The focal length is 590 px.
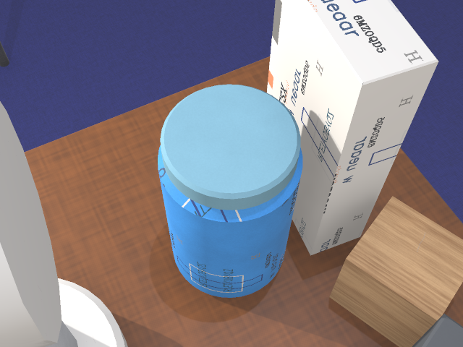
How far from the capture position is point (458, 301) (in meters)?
0.387

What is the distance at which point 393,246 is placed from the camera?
0.339m

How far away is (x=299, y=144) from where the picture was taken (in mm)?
293

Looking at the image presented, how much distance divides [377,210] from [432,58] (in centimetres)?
18.1

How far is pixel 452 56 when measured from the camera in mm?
1665

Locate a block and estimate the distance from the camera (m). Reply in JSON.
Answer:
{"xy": [401, 274], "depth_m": 0.330}

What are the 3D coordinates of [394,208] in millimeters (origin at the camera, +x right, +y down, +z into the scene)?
(98, 21, 353)

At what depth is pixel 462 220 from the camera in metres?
1.386

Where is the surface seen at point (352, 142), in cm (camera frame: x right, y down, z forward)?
(6.0, -1.5, 29.2)

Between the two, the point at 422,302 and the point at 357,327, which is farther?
the point at 357,327

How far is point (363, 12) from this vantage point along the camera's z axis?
275 millimetres

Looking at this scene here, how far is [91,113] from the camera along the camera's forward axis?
5.064 feet

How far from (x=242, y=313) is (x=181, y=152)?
0.142 m

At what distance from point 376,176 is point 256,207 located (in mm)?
86

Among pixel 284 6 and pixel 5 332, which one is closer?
pixel 5 332

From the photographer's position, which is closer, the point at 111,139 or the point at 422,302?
the point at 422,302

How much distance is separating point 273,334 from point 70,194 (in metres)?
0.177

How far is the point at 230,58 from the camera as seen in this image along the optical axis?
5.419 feet

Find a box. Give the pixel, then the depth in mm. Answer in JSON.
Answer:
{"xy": [345, 105], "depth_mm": 274}
